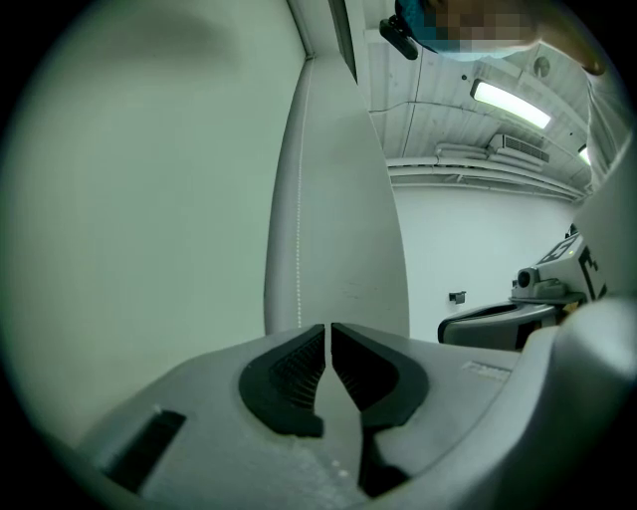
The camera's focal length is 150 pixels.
**Question:** Which has the larger depth value, the spot at [388, 313] or the spot at [416, 334]? Reply in plain English.
**Answer:** Comparing the spot at [388, 313] with the spot at [416, 334], the object at greater depth is the spot at [416, 334].

**Question:** Which has the larger depth value, the spot at [444, 272] or the spot at [357, 308]? Reply in plain English.
**Answer:** Comparing the spot at [444, 272] with the spot at [357, 308], the object at greater depth is the spot at [444, 272].

**Question:** Which has the larger depth value, the spot at [327, 201] or the spot at [403, 289]? Reply in plain English.
**Answer:** Comparing the spot at [327, 201] with the spot at [403, 289], the object at greater depth is the spot at [327, 201].

